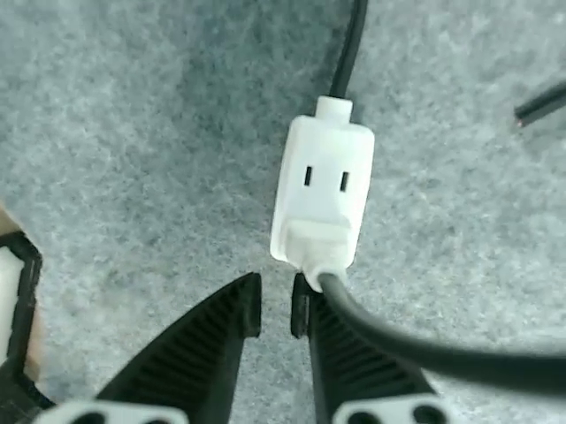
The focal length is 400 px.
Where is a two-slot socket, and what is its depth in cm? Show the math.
Pixel: (322, 182)
Opposite edges: (278, 184), (365, 202)
Span in pixels = sqrt((365 - 278)^2 + (202 - 184)^2) = 89 px
Real span ≈ 2.9 cm
Distance = focal length * real span / span in pixels = 400 * 2.9 / 89 = 13.0 cm
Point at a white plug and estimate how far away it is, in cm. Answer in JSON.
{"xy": [317, 247], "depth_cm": 11.5}
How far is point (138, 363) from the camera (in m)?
0.09
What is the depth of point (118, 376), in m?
0.08
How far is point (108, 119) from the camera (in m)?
0.14
